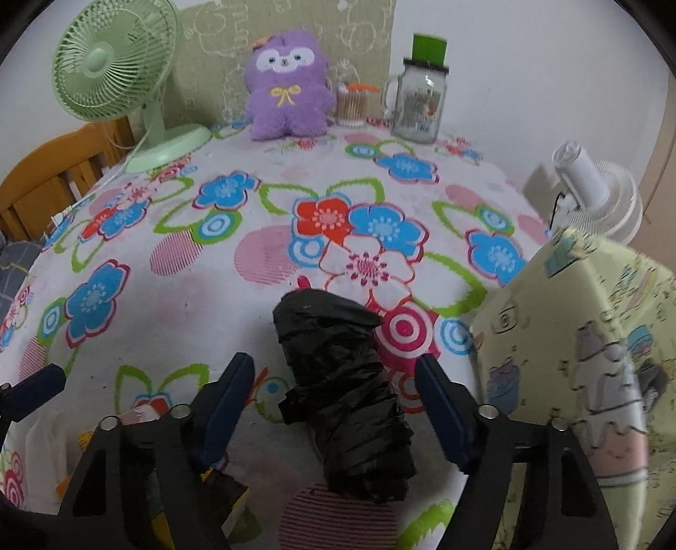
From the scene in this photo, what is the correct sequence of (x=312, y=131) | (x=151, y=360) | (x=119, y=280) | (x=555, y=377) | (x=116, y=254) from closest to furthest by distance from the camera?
1. (x=555, y=377)
2. (x=151, y=360)
3. (x=119, y=280)
4. (x=116, y=254)
5. (x=312, y=131)

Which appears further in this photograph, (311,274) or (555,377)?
(311,274)

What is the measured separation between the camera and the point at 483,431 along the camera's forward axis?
6.2 centimetres

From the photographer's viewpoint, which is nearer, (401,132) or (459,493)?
(459,493)

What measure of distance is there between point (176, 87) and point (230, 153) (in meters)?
0.272

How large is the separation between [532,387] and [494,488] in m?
0.064

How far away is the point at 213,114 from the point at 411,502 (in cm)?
63.5

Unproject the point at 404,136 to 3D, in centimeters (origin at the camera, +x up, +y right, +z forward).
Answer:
(22.2, 10.6, 38.1)

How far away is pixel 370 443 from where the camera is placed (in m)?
0.090

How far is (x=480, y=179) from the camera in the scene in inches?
12.56

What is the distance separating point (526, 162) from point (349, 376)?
74.0 cm

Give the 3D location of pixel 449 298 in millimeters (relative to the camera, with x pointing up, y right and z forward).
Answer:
(-16, 80, 180)

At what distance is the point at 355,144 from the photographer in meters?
0.358

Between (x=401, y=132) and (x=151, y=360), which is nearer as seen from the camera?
(x=151, y=360)

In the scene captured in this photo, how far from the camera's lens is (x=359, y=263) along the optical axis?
19.8 cm

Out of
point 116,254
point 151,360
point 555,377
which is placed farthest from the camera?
point 116,254

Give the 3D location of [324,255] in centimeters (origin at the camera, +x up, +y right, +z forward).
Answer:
(1.5, -1.1, 20.3)

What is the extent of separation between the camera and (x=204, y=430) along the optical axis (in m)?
0.062

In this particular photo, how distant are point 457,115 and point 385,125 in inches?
7.45

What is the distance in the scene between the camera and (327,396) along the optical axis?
0.110m

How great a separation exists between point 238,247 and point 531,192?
79.1 cm

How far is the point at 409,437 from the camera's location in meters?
0.094

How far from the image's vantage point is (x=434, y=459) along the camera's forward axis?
0.110 metres
